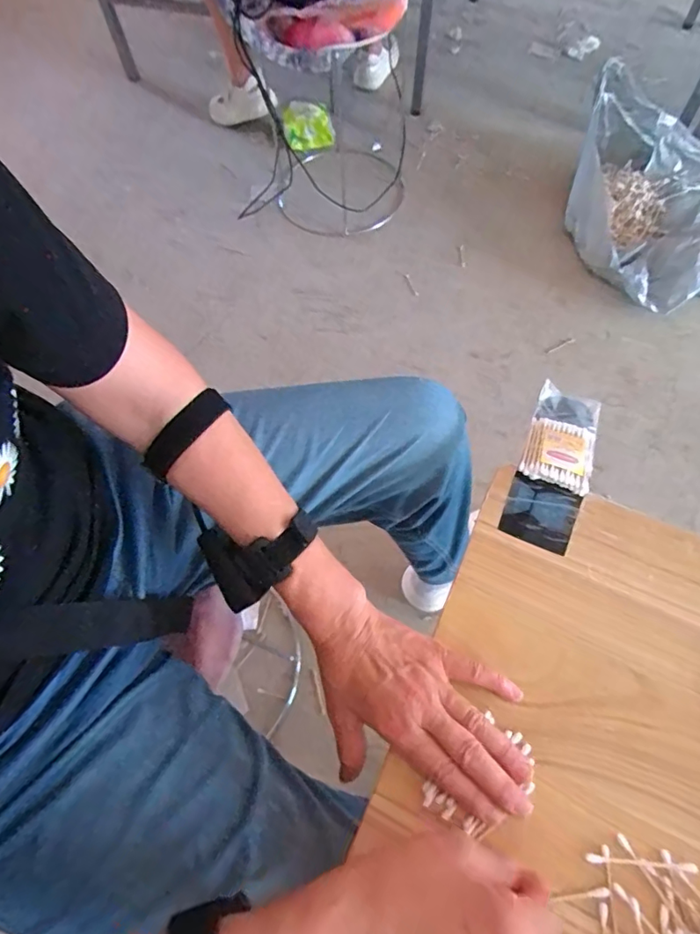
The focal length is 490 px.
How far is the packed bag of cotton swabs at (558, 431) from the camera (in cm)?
47.6
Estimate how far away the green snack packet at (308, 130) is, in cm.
142.3
